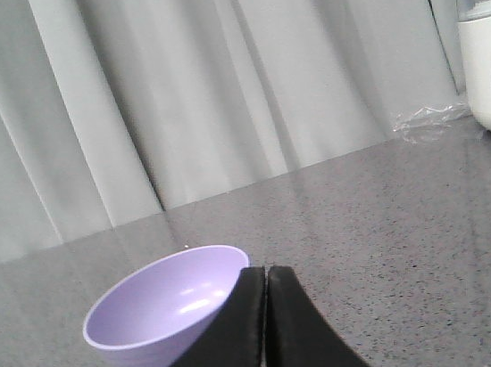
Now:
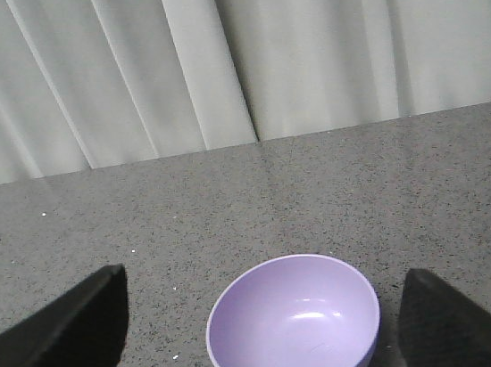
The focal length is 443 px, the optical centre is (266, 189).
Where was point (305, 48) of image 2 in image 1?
[196, 120]
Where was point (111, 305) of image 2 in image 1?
on the gripper
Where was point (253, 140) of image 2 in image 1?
[158, 211]
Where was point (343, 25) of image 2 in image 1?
[225, 98]
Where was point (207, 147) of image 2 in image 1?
[113, 225]
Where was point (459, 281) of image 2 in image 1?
[334, 259]
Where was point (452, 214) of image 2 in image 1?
[329, 219]
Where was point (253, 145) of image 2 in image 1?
[158, 215]
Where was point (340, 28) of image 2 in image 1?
[223, 100]
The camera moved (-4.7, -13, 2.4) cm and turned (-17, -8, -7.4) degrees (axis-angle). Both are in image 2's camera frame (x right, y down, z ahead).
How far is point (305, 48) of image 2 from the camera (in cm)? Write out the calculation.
Same point in image 1: (196, 120)
Lens distortion: small
Without the rotation = (196, 120) rotated by (17, 8, 7.4) degrees = (274, -29)
Parallax in y = -29 - 48 = -77 px
Pixels from centre = -29 - 189 = -218 px
Depth = (focal length * move down - pixels from centre * move ahead) / parallax = (443 * (-13) - (-218) * 2.4) / (-77) = (-5759 - (-523.2)) / (-77) = -5235.8 / (-77) = 68.0 cm
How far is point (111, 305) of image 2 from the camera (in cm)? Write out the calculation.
Same point in image 1: it moves with the camera, so can't triangulate
Depth ≈ 10.7 cm
